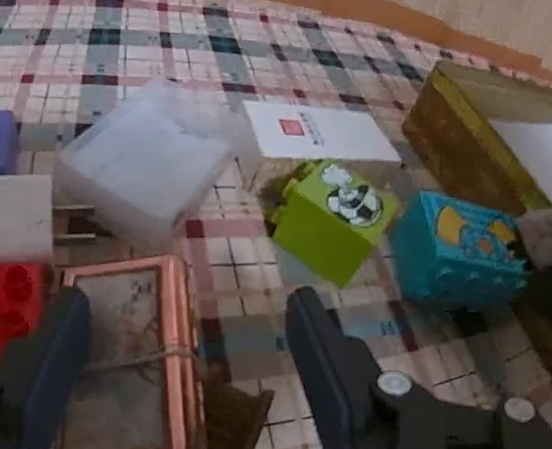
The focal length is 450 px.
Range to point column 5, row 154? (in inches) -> Approx. 5.8 in.
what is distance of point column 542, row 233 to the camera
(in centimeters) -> Approx. 14.0 cm.
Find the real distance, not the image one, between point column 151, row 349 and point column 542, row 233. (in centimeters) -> Approx. 13.5 cm.
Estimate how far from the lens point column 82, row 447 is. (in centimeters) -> Approx. 9.0 cm.
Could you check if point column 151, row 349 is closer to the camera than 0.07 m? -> No.
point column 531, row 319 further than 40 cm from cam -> No.
